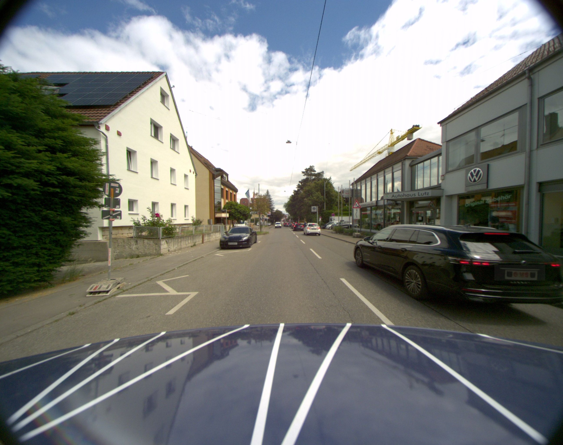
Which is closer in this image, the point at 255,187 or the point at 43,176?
the point at 43,176

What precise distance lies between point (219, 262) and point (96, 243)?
6.20m

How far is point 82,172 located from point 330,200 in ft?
168

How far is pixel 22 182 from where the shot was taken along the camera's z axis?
374cm

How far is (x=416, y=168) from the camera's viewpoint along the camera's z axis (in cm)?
1567

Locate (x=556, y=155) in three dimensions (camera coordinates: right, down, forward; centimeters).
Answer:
(989, -249, 714)

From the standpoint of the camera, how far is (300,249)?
10.8 meters

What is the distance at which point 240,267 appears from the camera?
25.0 ft

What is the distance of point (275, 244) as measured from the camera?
49.6 feet

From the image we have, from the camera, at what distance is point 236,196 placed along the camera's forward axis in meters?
36.8

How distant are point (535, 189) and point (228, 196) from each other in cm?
3068

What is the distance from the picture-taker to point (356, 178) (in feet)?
87.0

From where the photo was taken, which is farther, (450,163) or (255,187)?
(255,187)

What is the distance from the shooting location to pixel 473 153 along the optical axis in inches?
469

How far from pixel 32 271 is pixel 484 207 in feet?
122

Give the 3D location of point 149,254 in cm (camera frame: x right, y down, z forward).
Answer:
(-649, 145, 964)

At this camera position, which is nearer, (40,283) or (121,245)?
(40,283)

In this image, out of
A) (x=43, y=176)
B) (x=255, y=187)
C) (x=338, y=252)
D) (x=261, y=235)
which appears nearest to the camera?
(x=43, y=176)

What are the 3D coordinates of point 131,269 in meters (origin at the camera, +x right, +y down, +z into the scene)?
(-5.66, 1.69, 7.41)

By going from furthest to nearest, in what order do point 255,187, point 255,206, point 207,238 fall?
point 255,187, point 255,206, point 207,238

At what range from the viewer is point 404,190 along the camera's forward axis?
1319cm

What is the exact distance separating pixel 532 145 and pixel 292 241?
12441mm

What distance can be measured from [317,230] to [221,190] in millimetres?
13669
